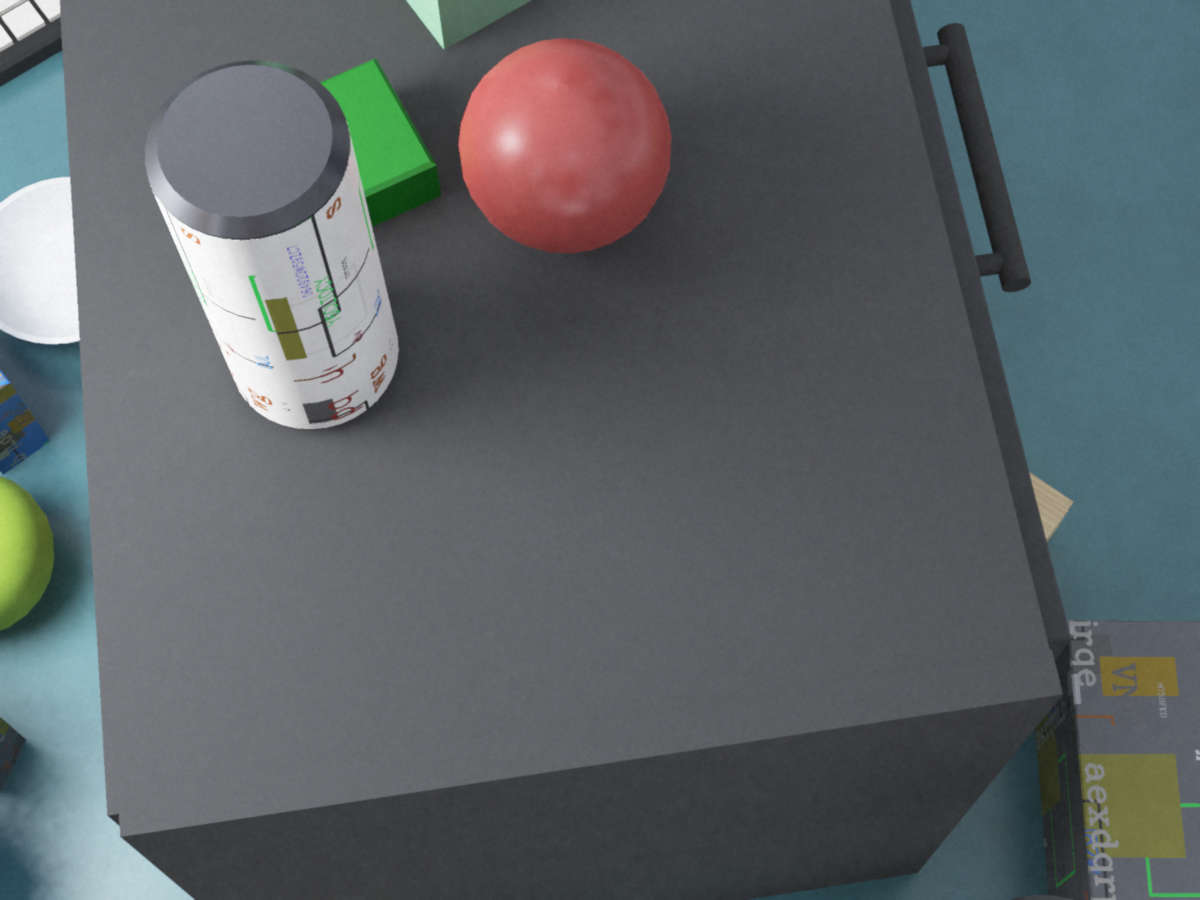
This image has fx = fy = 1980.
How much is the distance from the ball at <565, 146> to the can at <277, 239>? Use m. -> Estimated: 0.117 meters.
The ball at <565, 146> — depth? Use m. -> That's 0.588 meters.
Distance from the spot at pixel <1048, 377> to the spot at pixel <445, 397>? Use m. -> It comes to 0.424 meters.
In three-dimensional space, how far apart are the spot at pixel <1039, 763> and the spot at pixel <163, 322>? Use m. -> About 0.454 meters.
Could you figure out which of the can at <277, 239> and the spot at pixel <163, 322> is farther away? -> Probably the spot at pixel <163, 322>.
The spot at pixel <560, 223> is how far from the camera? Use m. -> The camera is 0.601 meters from the spot at pixel <560, 223>.
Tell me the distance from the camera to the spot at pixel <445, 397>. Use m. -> Around 0.626 meters.
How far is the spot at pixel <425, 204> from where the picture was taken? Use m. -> Somewhere near 0.652 meters.
